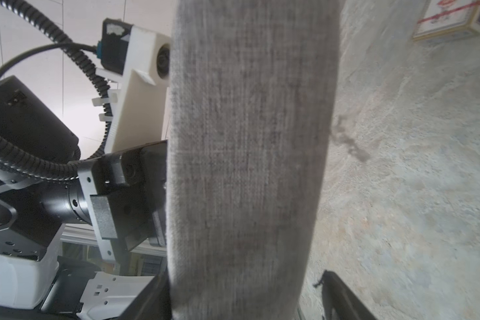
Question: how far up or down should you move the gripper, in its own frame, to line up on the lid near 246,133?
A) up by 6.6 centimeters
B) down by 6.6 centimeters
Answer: A

